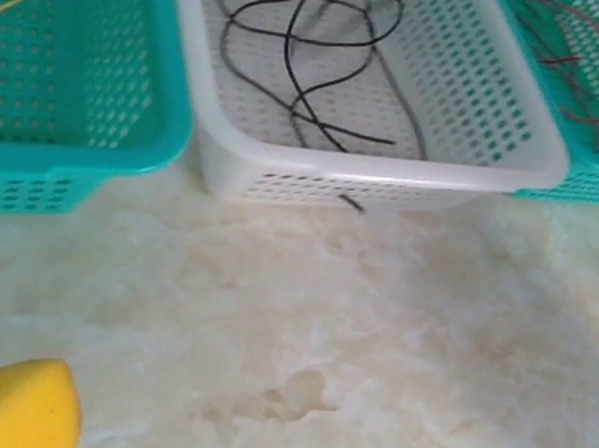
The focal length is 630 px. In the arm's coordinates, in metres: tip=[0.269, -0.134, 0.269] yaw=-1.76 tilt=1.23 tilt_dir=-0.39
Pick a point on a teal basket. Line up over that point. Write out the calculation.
Teal basket: at (56, 98)
Going straight down, the gripper lands: below the image
Offset right in the image ≈ -0.082 m
Offset up in the image ≈ 0.253 m
Image right, in the arm's axes = (cos(yaw), sin(yaw)) = (cos(-1.76), sin(-1.76)) = (-0.188, -0.982)
Image up, in the arm's axes = (-sin(yaw), cos(yaw)) = (0.982, -0.188)
Move = offset right * image right + offset up * image up = -0.082 * (-0.188, -0.982) + 0.253 * (0.982, -0.188) = (0.264, 0.033) m
New position = tip + move = (0.269, -0.134) + (0.264, 0.033) = (0.533, -0.101) m
Distance to move = sqrt(0.264^2 + 0.033^2) = 0.266 m
Already lined up (within 0.02 m)? 0.266 >= 0.02, so no
